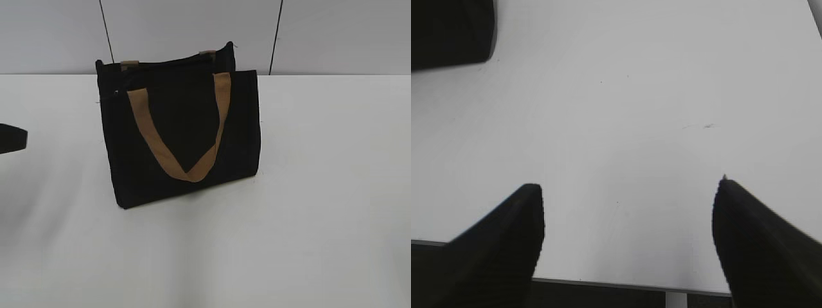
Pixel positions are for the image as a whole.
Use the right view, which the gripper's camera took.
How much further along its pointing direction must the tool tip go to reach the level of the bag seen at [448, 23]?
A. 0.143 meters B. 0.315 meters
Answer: B.
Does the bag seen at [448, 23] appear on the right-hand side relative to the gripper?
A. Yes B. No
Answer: B.
